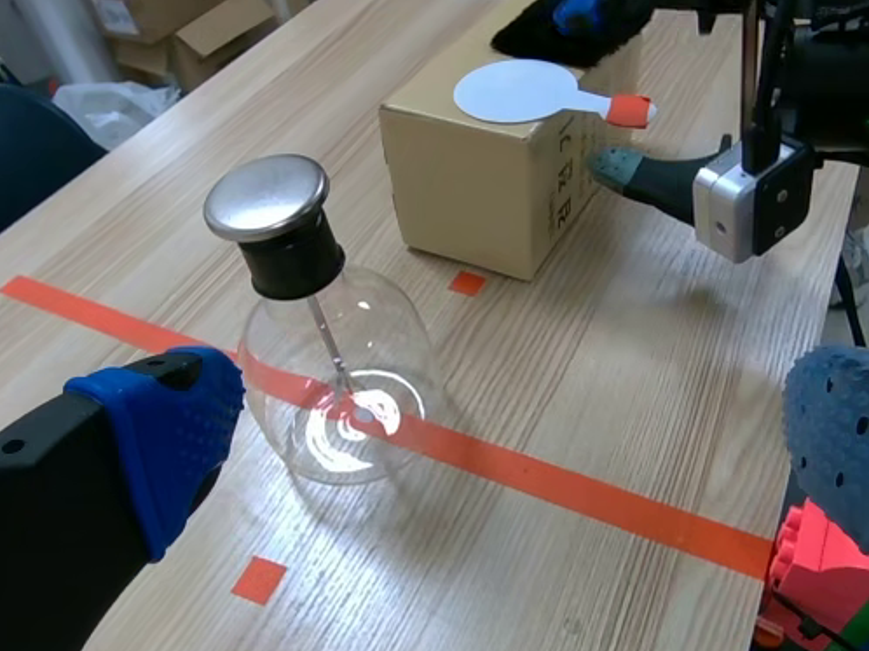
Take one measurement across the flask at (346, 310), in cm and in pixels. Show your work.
Physical span: about 7.6 cm
Endpoints: (241, 342), (403, 293)
Apparent span = sqrt((403 - 241)^2 + (342 - 293)^2) = 169 px
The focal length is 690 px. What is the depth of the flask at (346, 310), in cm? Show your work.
Distance = focal length * physical span / apparent span = 690 * 7.6 / 169 = 31.0 cm
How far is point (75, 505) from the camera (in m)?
0.079
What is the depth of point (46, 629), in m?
0.076
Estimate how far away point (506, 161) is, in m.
0.373
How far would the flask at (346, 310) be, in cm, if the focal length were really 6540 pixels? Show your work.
Distance = focal length * physical span / apparent span = 6540 * 7.6 / 169 = 294.1 cm
